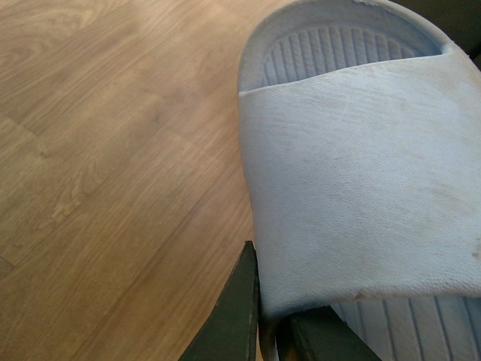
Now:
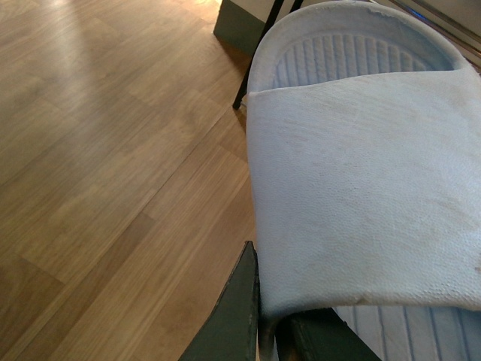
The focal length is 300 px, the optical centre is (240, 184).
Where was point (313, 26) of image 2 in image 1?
moved
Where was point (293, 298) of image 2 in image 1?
on the gripper
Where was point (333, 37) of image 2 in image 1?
moved
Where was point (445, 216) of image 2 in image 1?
moved
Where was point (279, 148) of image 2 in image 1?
moved
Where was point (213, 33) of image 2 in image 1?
out of view
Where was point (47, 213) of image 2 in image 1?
out of view
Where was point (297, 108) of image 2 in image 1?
moved
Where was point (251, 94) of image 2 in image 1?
moved
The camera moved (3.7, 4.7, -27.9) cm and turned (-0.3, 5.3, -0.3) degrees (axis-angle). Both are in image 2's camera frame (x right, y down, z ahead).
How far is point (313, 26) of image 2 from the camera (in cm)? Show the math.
Match in image 1: it moved, so can't triangulate
Depth ≈ 12.8 cm
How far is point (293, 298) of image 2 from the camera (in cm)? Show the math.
Match in image 1: it moves with the camera, so can't triangulate
Depth ≈ 6.5 cm
